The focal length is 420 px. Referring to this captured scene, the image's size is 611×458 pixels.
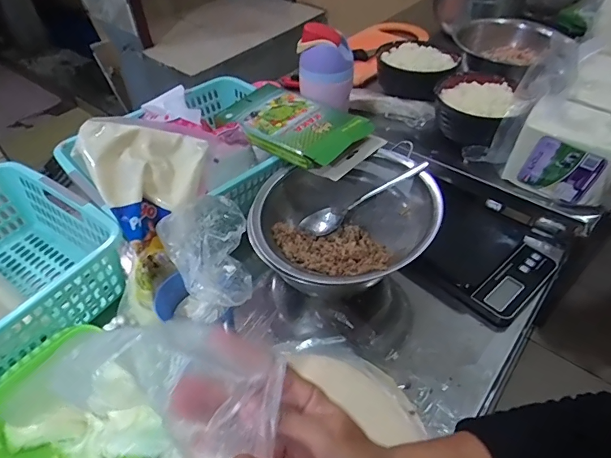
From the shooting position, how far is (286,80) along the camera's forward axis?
2.632 ft

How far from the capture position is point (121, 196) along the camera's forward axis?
406 mm

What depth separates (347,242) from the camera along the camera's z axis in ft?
1.63

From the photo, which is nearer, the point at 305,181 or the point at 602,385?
the point at 305,181

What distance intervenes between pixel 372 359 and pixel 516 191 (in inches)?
12.48

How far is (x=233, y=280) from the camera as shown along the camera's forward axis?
41.4cm

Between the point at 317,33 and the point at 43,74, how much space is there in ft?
7.29

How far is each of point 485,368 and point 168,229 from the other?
355 millimetres

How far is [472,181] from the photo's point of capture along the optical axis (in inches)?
23.96

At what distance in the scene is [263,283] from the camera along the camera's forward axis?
531 mm

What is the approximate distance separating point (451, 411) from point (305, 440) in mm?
231

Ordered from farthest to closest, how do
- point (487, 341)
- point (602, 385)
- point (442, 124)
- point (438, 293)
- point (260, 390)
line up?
point (602, 385), point (442, 124), point (438, 293), point (487, 341), point (260, 390)

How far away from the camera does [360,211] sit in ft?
1.81

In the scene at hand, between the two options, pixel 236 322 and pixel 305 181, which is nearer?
pixel 236 322

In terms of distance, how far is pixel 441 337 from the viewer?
0.49 meters

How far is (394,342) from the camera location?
0.48 metres

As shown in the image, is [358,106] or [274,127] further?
[358,106]

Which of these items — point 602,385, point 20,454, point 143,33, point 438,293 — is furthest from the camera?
point 143,33

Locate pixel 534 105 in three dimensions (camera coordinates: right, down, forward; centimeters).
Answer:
(30.0, -16.2, 55.6)

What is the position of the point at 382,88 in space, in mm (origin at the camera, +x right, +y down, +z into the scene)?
(135, -247, 745)

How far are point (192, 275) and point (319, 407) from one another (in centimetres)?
18.8

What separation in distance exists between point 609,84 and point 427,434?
0.53 meters

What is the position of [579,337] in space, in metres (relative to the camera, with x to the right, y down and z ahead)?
(0.926, 0.366, 1.434)
